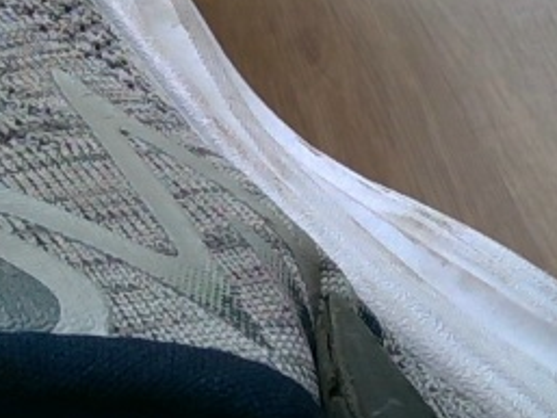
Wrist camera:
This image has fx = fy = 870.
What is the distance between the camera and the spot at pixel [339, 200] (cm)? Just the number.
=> 14.6
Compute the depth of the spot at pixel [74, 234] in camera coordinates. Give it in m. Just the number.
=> 0.087
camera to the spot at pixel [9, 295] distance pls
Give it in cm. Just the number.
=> 7.8
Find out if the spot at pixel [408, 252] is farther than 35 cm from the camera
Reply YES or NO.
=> NO.
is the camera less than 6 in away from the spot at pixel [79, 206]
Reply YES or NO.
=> YES.
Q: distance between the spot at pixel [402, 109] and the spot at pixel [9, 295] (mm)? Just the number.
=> 584
